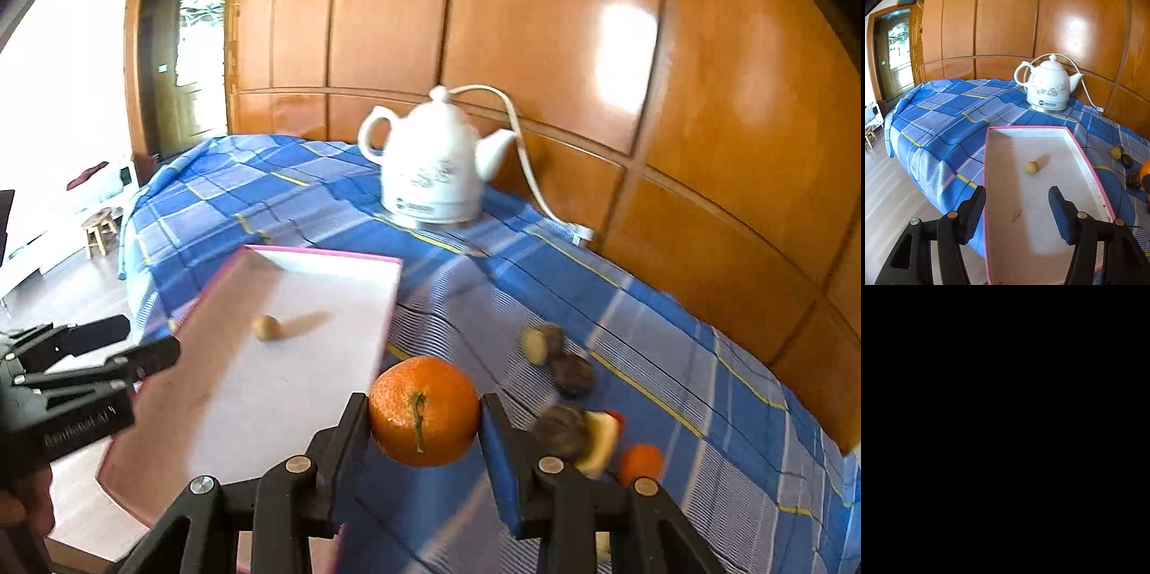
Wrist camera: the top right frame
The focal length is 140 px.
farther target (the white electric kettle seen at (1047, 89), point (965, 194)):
white electric kettle seen at (1047, 89)
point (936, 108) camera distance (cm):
47.2
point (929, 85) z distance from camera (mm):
664
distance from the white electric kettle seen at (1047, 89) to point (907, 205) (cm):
103.6
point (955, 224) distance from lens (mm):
66
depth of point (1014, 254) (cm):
13.1
